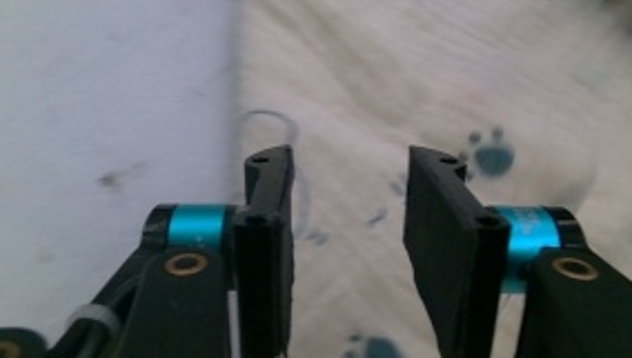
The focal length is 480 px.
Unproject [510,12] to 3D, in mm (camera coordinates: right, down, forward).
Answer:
(85, -73, 211)

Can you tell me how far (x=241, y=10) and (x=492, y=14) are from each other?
4.25 inches

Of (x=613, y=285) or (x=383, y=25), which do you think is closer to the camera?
(x=613, y=285)

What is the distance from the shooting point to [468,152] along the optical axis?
169mm

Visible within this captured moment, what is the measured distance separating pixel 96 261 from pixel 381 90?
0.363 feet

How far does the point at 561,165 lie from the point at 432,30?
73mm

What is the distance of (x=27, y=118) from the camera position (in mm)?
149

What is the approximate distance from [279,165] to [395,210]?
0.222 feet

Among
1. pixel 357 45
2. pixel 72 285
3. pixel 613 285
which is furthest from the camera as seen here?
pixel 357 45

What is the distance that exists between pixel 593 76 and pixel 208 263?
0.621 feet

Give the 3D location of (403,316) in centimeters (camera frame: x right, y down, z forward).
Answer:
(2.4, 3.9, 13.7)

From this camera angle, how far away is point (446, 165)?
0.317ft

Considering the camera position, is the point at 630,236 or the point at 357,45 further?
the point at 357,45

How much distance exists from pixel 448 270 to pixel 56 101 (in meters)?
0.13

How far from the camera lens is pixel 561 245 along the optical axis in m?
0.08

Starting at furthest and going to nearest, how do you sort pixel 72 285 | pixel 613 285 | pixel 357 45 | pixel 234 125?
pixel 357 45 → pixel 234 125 → pixel 72 285 → pixel 613 285

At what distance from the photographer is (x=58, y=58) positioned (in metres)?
0.16

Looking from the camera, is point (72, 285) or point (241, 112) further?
point (241, 112)

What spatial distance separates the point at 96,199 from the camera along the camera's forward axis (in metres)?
0.14

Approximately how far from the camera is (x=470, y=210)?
0.261 feet

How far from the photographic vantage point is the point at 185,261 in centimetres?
7.2

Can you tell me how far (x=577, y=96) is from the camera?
0.626 feet

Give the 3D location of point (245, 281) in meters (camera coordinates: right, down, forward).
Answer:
(-0.011, 0.016, 0.077)
